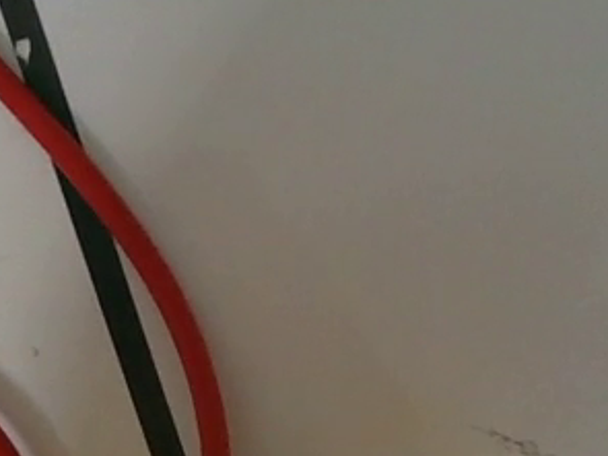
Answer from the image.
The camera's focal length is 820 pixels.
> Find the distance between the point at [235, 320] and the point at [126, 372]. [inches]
approximately 0.6 inches
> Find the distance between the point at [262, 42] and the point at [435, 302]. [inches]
approximately 1.3 inches
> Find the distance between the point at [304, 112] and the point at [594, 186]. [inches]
approximately 1.2 inches
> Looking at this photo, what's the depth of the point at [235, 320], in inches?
approximately 3.6 inches
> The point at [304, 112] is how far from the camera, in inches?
approximately 3.5 inches
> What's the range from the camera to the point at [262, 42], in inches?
approximately 3.5 inches
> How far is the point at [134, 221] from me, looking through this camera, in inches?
approximately 3.5 inches
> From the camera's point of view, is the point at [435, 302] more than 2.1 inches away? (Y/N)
Y
